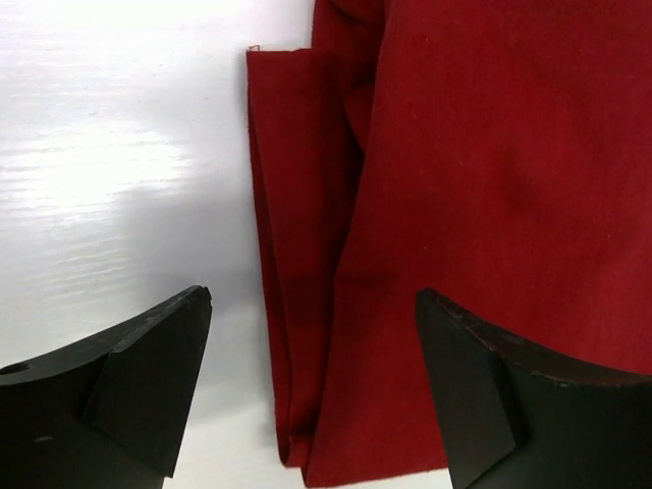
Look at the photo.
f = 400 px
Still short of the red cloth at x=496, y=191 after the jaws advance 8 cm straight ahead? no
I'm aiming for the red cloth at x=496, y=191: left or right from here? right
